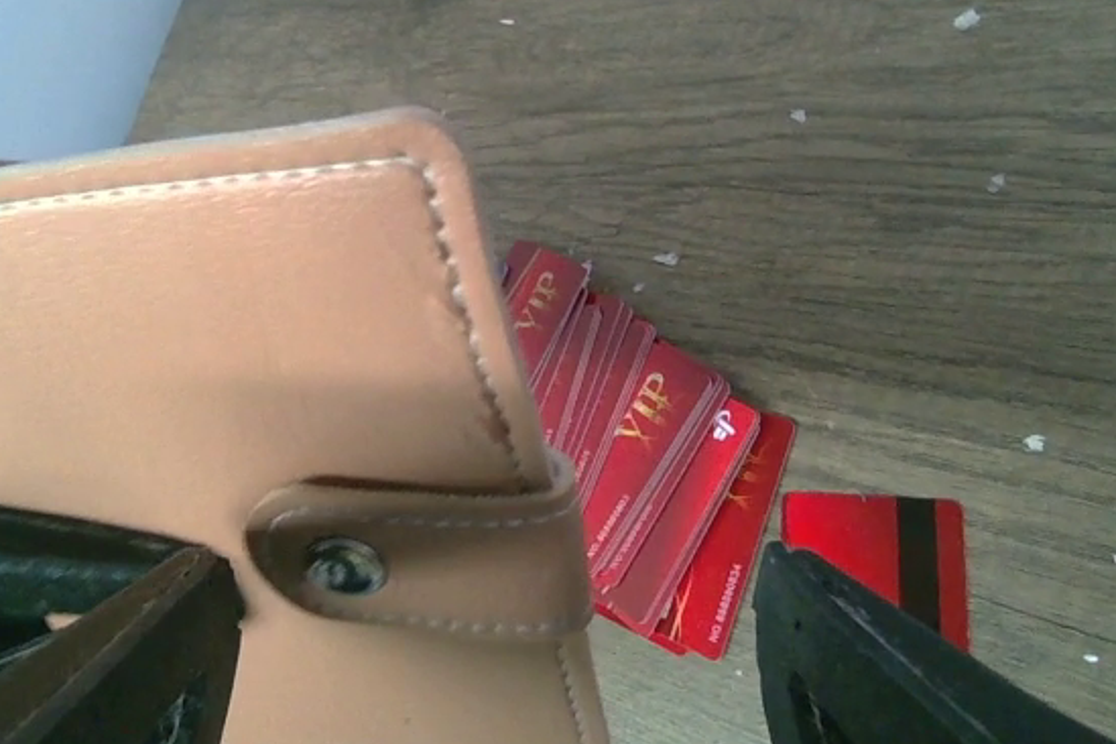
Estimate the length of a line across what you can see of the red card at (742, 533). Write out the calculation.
Real size ≈ 8.3 cm
Opposite edges: (687, 646), (794, 430)
Size in the image = √((794 − 687)² + (646 − 430)²) = 241 px
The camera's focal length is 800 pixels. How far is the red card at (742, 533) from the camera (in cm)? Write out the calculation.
Distance from the camera = focal length × real size ÷ size in the image = 800 × 8.3 ÷ 241 = 27.6 cm
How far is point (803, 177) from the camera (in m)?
0.300
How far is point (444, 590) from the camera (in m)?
0.093
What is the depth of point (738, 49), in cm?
33.6
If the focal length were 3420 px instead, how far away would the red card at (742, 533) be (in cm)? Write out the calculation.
Distance from the camera = focal length × real size ÷ size in the image = 3420 × 8.3 ÷ 241 = 117.8 cm
